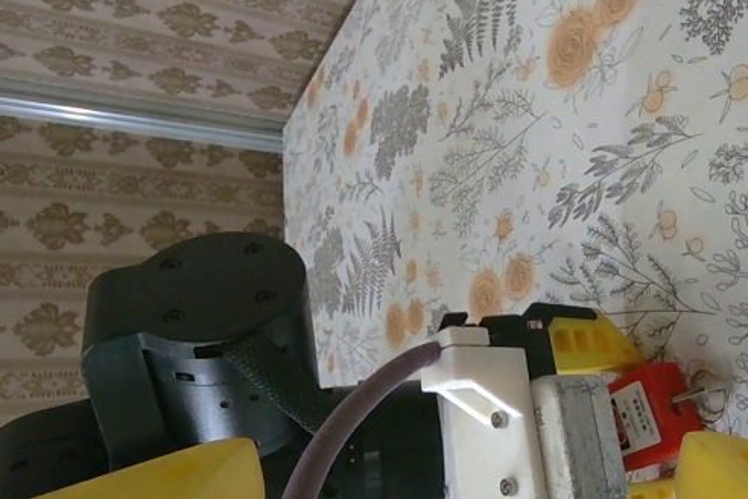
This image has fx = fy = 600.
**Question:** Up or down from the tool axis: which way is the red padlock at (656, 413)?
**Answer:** down

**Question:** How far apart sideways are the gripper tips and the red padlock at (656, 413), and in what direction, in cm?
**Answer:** right: 8.3 cm

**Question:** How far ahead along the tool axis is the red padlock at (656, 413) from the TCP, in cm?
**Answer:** approx. 12.8 cm

